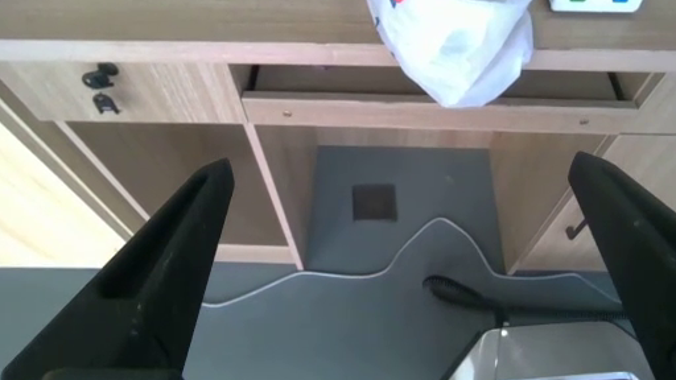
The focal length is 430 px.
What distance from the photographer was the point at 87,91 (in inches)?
22.15

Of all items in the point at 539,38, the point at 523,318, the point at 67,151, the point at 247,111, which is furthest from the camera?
the point at 523,318

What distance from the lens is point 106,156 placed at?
73.9 cm

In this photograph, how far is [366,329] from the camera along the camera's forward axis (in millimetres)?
1003

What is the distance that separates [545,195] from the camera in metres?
0.821

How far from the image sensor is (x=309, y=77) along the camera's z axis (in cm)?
58.4

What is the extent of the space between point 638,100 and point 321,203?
79.7cm

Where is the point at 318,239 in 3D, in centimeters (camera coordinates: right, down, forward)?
(-5.2, 13.0, 112.6)

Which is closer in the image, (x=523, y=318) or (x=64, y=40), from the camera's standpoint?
(x=64, y=40)

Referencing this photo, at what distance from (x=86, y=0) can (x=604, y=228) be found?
598 millimetres

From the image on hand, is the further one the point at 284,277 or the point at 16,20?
the point at 284,277

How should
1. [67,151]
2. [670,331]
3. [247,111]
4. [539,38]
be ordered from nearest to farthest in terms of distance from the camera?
[670,331]
[539,38]
[247,111]
[67,151]

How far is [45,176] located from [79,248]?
0.290 metres

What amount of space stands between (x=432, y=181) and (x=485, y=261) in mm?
261

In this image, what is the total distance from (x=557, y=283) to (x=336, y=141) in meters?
0.692

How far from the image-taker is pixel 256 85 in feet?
1.901

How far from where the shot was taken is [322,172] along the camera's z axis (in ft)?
4.014

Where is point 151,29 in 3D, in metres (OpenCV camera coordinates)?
(-0.209, -0.179, 0.489)

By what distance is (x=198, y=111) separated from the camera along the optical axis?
1.922 feet

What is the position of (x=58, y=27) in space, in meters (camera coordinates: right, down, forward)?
(-0.316, -0.184, 0.497)

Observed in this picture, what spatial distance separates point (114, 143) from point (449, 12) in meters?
0.634

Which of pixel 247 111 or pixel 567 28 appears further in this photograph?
pixel 247 111

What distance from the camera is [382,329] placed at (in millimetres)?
1001
